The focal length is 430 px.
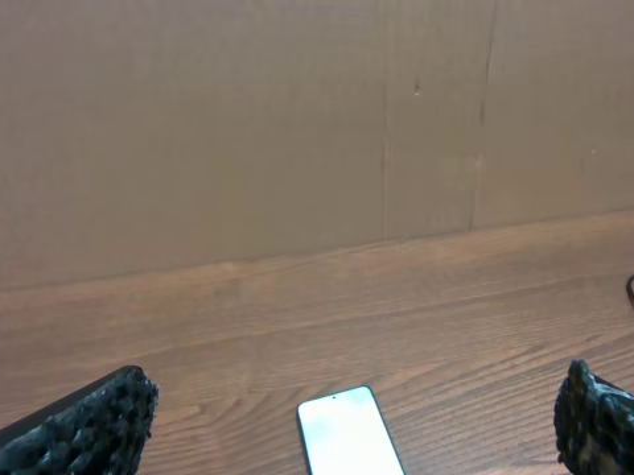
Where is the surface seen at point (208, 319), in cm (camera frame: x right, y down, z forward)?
(-13.4, 10.3, 55.2)

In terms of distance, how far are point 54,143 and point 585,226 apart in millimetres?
776

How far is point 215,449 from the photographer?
39.8 centimetres

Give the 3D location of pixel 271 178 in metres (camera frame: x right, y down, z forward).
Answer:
(-0.062, -0.082, 0.609)

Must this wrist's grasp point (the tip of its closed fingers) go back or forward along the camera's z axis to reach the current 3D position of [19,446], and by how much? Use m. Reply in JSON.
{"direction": "back", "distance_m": 0.029}

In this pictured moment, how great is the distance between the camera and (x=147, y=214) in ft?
2.03

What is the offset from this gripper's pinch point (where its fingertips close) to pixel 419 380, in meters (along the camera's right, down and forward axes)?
(0.099, 0.116, 0.344)

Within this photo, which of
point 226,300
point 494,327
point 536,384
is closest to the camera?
point 536,384

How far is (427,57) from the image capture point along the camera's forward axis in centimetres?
54.9

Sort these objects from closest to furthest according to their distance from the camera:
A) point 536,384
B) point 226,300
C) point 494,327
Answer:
point 536,384, point 494,327, point 226,300

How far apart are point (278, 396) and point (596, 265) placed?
18.57 inches

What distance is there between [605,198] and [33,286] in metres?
0.90

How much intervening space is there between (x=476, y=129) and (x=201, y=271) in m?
0.45

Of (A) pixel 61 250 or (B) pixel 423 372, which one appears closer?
(B) pixel 423 372

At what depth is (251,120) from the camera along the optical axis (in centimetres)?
56.8

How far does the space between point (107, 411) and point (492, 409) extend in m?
0.40

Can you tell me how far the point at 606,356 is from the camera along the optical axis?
1.429 ft

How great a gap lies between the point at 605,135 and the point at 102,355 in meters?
0.76

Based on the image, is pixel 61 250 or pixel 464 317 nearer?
pixel 464 317

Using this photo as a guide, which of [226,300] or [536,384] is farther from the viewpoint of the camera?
[226,300]

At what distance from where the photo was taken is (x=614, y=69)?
577 millimetres

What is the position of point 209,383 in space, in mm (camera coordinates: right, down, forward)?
(-112, 154, 466)

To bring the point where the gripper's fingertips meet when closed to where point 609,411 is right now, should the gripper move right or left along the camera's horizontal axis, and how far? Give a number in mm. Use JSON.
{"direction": "right", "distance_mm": 46}

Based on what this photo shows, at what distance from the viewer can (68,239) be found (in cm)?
62.4

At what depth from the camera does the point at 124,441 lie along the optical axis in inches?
3.57

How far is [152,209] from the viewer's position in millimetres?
614

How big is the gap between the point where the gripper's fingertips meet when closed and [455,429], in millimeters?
346
